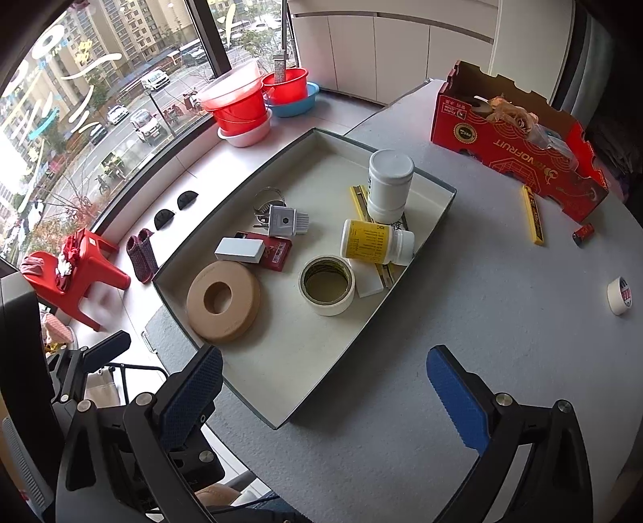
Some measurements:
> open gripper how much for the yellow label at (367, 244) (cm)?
3.4 centimetres
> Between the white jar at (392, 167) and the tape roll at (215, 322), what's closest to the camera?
The white jar
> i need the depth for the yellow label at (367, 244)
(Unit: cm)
20.2 centimetres
